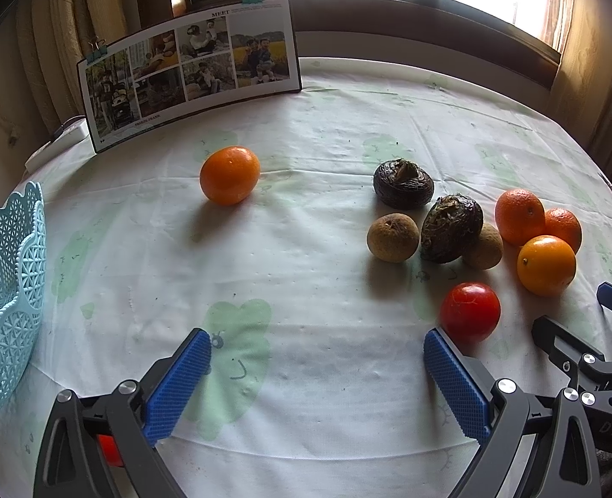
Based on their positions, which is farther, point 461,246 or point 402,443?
point 461,246

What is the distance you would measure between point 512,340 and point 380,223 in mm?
99

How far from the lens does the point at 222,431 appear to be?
8.8 cm

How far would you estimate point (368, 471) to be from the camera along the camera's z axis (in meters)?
0.076

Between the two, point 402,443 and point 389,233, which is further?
point 389,233

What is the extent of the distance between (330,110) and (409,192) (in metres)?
0.165

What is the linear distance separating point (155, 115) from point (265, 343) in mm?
314

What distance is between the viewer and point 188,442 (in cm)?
8.4

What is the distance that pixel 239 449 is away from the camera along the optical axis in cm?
8.3

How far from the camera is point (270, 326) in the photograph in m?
0.117

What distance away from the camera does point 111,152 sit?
0.251 m

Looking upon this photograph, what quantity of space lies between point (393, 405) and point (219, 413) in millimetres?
75

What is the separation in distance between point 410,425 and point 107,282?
0.189m

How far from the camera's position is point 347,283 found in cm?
13.1

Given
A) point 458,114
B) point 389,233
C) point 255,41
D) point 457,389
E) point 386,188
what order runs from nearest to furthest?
point 457,389, point 389,233, point 386,188, point 255,41, point 458,114

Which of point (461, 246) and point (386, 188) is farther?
point (386, 188)

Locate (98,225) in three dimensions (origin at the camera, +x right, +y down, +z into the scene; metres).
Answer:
(-0.174, -0.021, 0.168)

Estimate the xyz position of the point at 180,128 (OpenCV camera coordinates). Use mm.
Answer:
(-146, -140, 258)

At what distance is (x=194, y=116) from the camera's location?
0.910 ft

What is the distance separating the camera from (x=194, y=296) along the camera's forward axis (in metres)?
0.128

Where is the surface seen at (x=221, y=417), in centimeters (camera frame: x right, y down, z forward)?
(-3.7, 7.1, 9.2)

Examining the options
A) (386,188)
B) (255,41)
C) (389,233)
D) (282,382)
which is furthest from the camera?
(255,41)

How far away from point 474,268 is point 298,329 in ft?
0.339
